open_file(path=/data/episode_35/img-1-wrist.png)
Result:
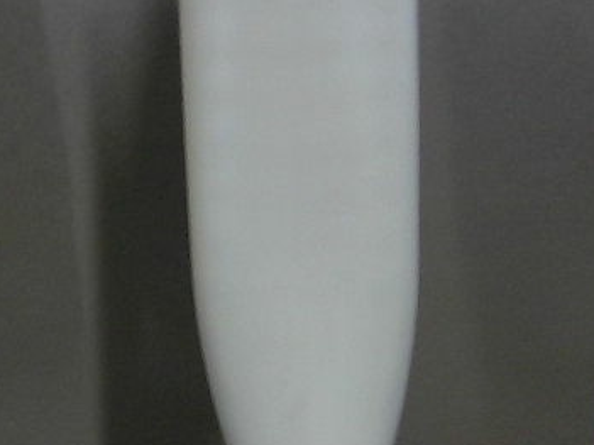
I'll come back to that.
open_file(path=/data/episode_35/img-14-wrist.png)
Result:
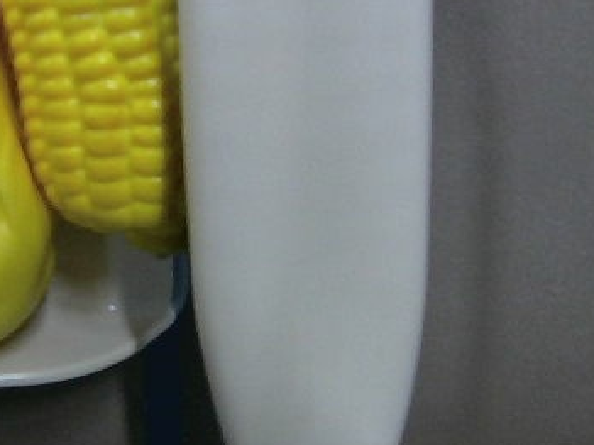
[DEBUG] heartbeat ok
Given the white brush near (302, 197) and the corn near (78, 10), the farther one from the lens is the corn.
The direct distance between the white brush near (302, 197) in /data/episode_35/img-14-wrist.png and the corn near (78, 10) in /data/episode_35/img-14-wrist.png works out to 5.4 centimeters.
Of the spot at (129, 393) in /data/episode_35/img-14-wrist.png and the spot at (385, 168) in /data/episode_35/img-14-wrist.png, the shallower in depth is the spot at (385, 168) in /data/episode_35/img-14-wrist.png.
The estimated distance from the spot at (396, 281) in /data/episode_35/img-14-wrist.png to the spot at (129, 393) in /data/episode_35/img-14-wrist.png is 11.8 centimeters.
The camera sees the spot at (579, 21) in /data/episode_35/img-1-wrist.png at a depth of 26.5 centimeters.
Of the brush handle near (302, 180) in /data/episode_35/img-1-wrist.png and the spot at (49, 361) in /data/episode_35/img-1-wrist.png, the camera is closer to the brush handle near (302, 180) in /data/episode_35/img-1-wrist.png.
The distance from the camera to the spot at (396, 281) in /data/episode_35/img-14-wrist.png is 11.3 centimeters.
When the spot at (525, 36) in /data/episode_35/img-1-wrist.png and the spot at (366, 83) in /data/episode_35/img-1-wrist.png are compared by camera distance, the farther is the spot at (525, 36) in /data/episode_35/img-1-wrist.png.
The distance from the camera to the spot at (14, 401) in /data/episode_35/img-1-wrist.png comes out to 25.5 centimeters.
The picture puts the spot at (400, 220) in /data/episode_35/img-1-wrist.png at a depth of 11.7 centimeters.
